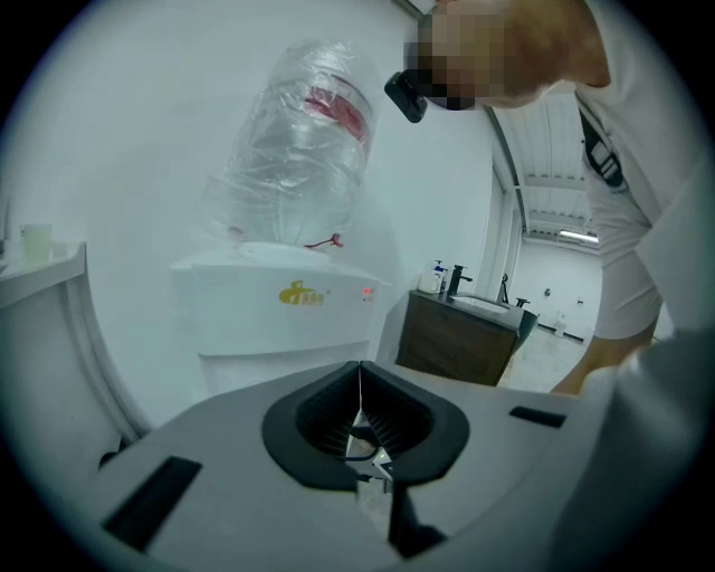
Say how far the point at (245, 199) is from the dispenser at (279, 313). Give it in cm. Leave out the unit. 17
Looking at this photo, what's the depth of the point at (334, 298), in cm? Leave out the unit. 21
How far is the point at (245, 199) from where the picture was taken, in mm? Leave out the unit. 197
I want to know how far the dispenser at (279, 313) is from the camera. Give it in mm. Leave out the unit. 182
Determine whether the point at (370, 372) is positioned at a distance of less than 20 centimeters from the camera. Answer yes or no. yes
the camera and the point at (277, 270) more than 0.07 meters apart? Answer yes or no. yes
